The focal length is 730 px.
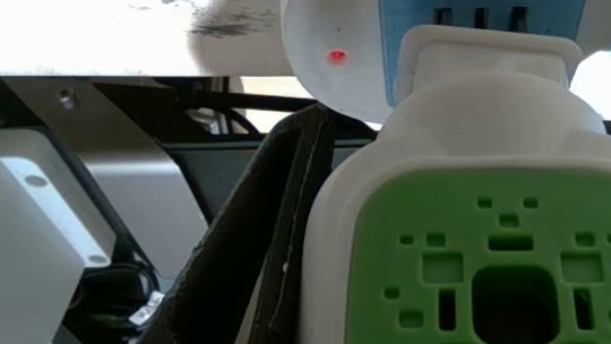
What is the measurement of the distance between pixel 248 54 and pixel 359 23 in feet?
0.20

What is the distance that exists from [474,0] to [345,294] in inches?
2.96

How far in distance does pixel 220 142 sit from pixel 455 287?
33.8 centimetres

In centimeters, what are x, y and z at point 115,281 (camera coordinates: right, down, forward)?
(-12.5, 7.3, 51.6)

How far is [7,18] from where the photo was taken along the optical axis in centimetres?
19.7

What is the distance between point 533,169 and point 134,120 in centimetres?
35.8

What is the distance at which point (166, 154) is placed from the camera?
0.41 meters

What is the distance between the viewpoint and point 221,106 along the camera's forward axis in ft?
1.39

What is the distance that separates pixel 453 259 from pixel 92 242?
0.42m

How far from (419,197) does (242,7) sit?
0.11 m

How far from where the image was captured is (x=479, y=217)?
0.09 m

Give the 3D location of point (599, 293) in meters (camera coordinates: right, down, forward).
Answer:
(0.034, 0.014, 0.080)

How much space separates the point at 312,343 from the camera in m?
0.09

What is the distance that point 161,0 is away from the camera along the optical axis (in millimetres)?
185

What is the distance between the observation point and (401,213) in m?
0.09

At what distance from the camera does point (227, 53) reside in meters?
0.20

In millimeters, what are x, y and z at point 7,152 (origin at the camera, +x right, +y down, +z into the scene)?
(-160, -11, 425)

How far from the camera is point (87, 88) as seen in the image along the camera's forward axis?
17.05 inches
